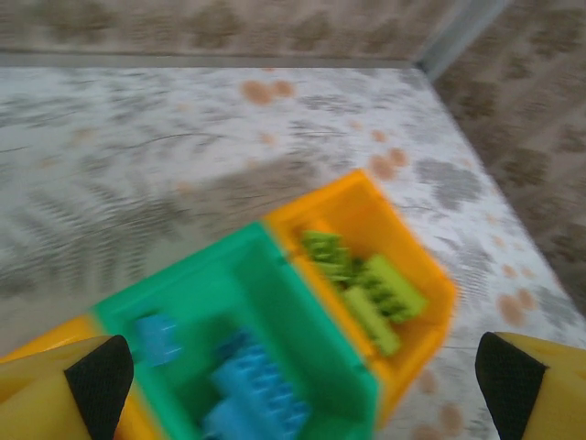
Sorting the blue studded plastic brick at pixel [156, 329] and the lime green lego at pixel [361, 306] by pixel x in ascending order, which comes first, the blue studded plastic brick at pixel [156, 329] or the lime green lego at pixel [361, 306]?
The blue studded plastic brick.
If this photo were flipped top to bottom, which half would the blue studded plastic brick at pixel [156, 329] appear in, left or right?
Left.
